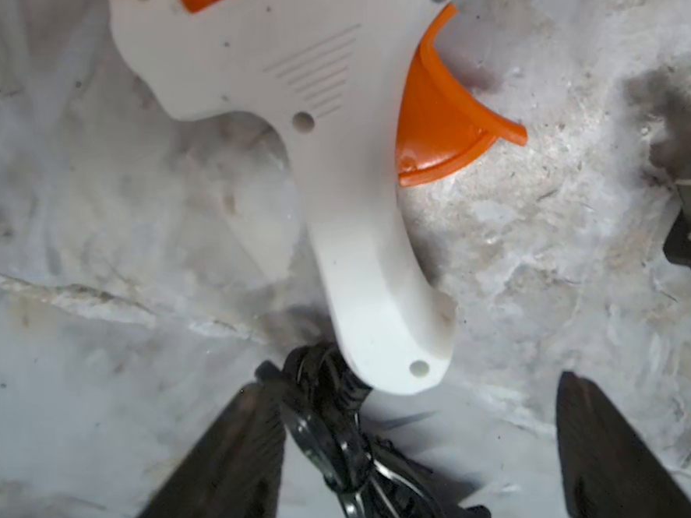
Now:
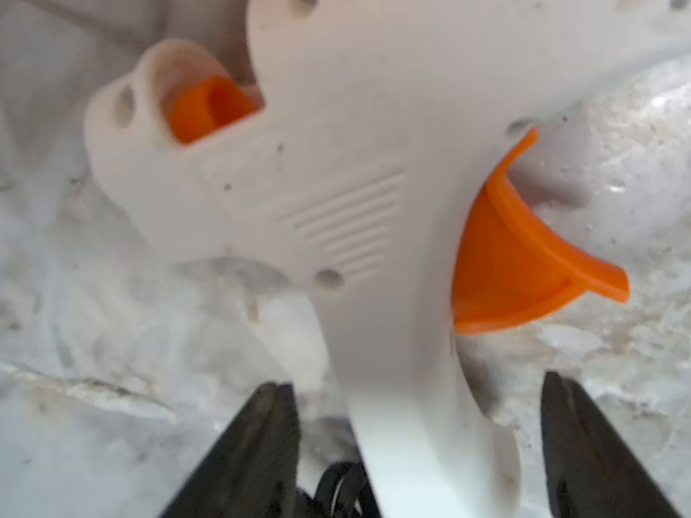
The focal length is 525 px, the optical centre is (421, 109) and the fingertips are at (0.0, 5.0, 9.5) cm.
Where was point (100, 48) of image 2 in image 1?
out of view
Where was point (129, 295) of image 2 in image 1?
[120, 194]
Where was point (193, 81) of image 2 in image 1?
out of view
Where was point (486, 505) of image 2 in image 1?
[428, 333]
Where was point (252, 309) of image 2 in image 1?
[229, 201]
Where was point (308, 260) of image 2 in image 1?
[287, 105]
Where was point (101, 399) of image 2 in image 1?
[84, 306]
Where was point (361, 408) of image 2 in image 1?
[325, 233]
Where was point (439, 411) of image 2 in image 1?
[391, 244]
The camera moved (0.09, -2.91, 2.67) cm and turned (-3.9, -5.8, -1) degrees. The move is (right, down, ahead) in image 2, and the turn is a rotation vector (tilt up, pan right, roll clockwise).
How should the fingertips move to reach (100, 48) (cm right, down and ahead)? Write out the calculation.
In image 1: out of view, so can't triangulate
Depth ≈ 9.1 cm
Right of the camera = (x - centre x) × depth / focal length = (100 - 421) × 9.1 / 525 = -5.6 cm
Down from the camera = (y - centre y) × depth / focal length = (48 - 109) × 9.1 / 525 = -1.1 cm
Offset = (right, down, depth) - fingertips = (-5.6, -1.1, 9.1) - (0.0, 5.0, 9.5) = (-5.6, -6.1, -0.4) cm
Between the fingers? no
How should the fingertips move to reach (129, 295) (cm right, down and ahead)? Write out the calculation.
In image 1: (120, 194)
Lens distortion: small
With the camera's turn undone = (120, 194) rotated by (3.9, 5.8, 1) degrees = (188, 150)
Shift in y = 150 - 295 = -145 px
Pixels from centre = 150 - 109 = 41 px
Depth = (focal length × move down - pixels from centre × move ahead) / shift = (525 × (-2.91) - 41 × 2.67) / (-145) = (-1527.75 - 109.47) / (-145) = -1637.22 / (-145) = 11.3 cm
Right of the camera ≈ -6.3 cm
Down from the camera ≈ 3.7 cm
Offset = (right, down, depth) - fingertips = (-6.3, 3.7, 11.3) - (0.0, 5.0, 9.5) = (-6.3, -1.3, 1.8) cm
Between the fingers? no
